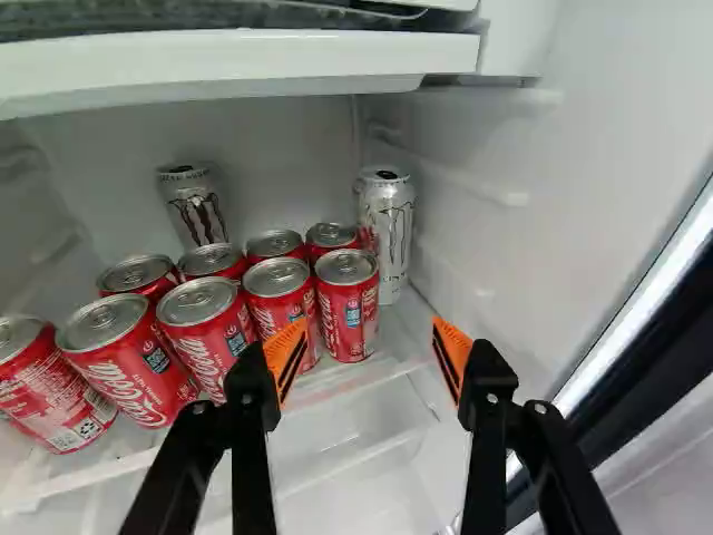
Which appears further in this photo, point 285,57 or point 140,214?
point 140,214

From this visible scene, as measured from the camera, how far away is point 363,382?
24.8 cm

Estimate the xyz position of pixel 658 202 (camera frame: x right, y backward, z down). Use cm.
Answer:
(13.5, -11.9, -3.5)

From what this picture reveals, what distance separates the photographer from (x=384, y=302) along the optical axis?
1.083 feet

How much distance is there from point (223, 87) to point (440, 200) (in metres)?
0.200

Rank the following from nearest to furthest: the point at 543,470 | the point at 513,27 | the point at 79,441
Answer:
the point at 543,470 → the point at 513,27 → the point at 79,441

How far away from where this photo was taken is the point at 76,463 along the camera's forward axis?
0.193m

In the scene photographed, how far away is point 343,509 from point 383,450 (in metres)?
0.201

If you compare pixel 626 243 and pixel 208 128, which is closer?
pixel 626 243

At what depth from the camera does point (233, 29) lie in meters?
0.101

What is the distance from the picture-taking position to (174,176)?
273 millimetres

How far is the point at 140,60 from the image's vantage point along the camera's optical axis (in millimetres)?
94

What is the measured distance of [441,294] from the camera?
305 mm

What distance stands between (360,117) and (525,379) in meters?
0.382

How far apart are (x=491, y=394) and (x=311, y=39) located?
0.172 meters

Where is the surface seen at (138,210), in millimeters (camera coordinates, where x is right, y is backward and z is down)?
(-297, -339, -89)

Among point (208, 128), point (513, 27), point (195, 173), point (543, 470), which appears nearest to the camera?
point (543, 470)

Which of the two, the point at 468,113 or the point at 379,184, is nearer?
the point at 468,113

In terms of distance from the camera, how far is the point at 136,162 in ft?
1.038

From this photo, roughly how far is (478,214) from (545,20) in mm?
121

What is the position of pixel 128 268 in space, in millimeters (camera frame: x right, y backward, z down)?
(-206, -226, -9)

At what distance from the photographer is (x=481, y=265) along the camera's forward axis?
0.776 ft

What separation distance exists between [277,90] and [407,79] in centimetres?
7.1
